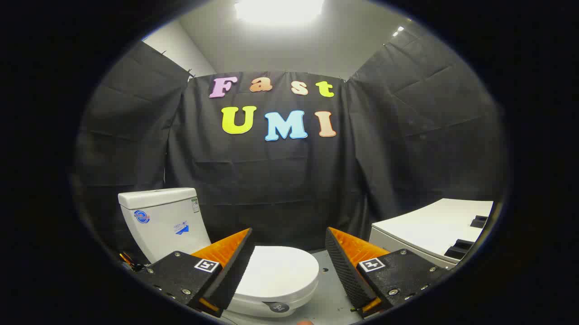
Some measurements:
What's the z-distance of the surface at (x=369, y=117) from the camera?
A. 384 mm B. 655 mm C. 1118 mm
C
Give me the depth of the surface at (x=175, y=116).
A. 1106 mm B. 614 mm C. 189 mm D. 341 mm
A
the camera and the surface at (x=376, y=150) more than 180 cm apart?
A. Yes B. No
B
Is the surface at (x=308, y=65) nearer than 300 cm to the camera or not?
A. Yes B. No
A
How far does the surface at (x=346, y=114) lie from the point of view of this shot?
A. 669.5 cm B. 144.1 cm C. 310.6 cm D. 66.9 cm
B
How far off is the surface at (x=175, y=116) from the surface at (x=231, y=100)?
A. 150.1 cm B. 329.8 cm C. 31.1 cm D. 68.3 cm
D
